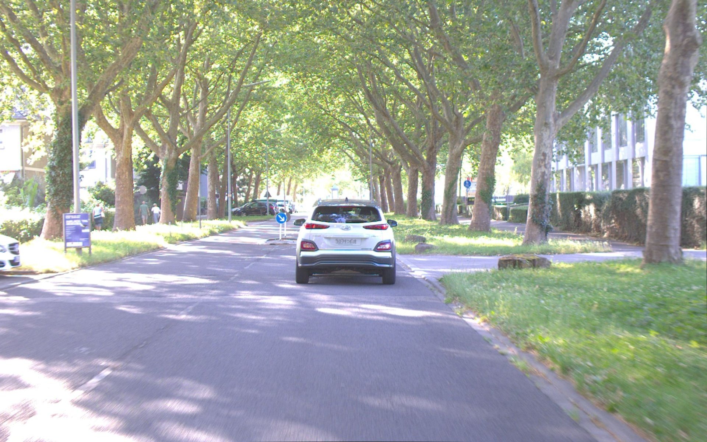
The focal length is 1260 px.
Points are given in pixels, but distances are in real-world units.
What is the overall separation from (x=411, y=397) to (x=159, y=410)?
200cm

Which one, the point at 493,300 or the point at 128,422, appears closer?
the point at 128,422

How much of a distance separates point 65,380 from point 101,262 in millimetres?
20510

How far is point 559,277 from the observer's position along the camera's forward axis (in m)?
22.3

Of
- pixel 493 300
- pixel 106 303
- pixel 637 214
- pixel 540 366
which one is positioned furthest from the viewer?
pixel 637 214

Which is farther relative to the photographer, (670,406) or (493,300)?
(493,300)

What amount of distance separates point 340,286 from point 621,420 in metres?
13.6

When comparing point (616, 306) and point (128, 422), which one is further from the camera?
point (616, 306)

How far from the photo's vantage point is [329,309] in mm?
17649

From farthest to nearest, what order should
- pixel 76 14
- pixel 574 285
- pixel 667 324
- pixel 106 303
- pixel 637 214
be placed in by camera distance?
pixel 637 214 → pixel 76 14 → pixel 574 285 → pixel 106 303 → pixel 667 324

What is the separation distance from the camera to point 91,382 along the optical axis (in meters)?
10.7

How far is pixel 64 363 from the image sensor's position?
38.9ft

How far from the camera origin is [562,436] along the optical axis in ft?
27.5

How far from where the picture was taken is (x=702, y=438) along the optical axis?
24.8 feet

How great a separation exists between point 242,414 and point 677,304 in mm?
8664

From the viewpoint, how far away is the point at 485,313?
16904mm

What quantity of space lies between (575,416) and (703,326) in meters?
4.15

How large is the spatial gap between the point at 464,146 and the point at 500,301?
51.0 meters

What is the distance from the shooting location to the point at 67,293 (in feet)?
68.2

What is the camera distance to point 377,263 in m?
21.7

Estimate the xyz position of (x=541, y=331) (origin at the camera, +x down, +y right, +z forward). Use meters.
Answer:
(1.23, 2.06, 13.63)

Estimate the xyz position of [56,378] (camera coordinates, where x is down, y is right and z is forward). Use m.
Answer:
(1.40, -2.57, 11.00)

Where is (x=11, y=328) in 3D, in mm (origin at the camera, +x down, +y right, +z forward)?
(1317, -4036, 14982)
